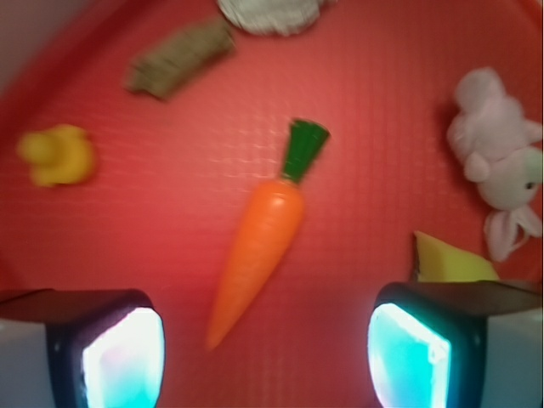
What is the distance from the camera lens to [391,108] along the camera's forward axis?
6.34 inches

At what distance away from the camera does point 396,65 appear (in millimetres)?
161

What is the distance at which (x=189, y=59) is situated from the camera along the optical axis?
0.151 metres

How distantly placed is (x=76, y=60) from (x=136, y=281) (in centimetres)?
13.4

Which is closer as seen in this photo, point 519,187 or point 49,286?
point 519,187

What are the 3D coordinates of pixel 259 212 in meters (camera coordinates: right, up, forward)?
(0.001, -0.002, 0.135)

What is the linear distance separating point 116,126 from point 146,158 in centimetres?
2.6

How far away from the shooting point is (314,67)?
0.525 feet

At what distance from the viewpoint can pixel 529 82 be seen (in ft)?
0.532

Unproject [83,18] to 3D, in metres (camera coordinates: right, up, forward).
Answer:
(-0.102, 0.110, 0.150)

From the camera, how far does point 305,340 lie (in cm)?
16.2

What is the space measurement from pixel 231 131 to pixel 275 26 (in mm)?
65

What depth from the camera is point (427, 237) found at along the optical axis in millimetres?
149

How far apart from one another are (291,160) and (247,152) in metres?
0.034

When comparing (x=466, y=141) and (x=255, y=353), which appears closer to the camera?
(x=466, y=141)

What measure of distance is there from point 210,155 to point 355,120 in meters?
0.086

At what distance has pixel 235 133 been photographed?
0.160 meters

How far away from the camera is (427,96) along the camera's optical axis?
0.529 ft

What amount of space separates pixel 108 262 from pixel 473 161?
211 mm

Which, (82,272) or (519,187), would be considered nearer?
(519,187)

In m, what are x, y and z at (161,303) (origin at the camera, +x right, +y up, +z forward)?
(-0.056, -0.055, 0.161)
